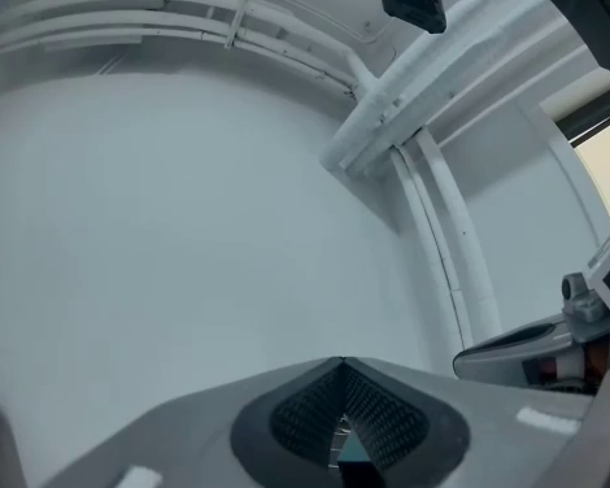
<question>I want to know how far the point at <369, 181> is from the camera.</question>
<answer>129.6 cm</answer>
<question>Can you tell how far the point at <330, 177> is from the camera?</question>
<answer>113.3 cm</answer>
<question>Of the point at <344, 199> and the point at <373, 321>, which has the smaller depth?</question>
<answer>The point at <373, 321></answer>
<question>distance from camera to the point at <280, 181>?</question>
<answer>96.5 cm</answer>
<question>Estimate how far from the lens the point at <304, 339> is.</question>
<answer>71.3 cm</answer>
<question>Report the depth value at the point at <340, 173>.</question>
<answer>118.9 cm</answer>
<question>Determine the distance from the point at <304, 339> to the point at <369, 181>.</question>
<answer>110.4 cm</answer>
